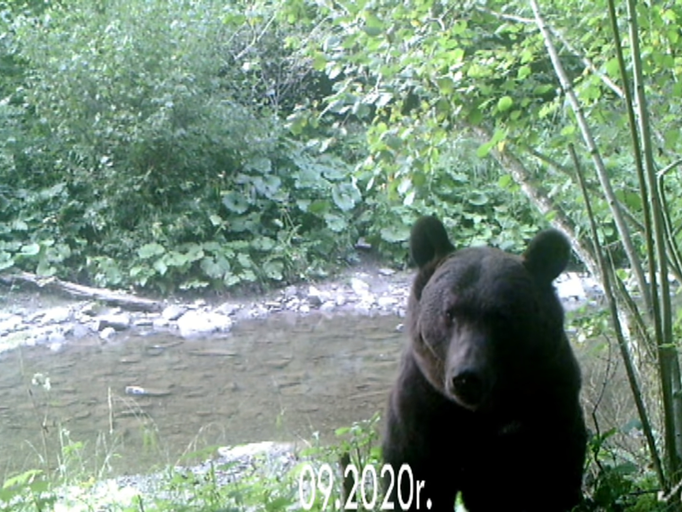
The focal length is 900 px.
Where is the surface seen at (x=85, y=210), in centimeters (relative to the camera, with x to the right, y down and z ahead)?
(-328, -59, 1157)

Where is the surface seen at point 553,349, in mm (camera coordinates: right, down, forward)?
(600, 262, 2516)

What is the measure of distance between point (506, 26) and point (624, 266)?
1.65m

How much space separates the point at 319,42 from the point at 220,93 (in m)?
7.71

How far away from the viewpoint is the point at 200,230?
35.5 feet

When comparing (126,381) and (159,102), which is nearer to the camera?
(126,381)

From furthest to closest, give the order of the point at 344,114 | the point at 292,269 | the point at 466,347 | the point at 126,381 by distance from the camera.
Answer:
the point at 292,269, the point at 126,381, the point at 344,114, the point at 466,347

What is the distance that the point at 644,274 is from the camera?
3233 millimetres

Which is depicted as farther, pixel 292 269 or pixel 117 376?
pixel 292 269

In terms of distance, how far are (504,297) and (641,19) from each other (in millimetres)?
1612

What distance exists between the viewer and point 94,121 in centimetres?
1162

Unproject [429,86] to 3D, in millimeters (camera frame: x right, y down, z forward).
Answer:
(428, -821, 4340)

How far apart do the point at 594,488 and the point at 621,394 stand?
185 cm

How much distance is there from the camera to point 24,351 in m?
9.01

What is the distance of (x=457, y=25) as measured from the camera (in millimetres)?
3932

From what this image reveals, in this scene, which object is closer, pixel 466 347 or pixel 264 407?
pixel 466 347

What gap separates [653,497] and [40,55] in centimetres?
1080

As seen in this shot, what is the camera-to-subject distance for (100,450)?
580cm

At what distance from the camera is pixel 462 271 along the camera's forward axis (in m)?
2.53

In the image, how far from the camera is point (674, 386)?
3076 millimetres

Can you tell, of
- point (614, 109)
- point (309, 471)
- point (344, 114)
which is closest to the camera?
point (309, 471)

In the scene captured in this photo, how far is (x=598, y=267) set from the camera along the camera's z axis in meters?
3.92

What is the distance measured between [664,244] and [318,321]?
22.7 ft
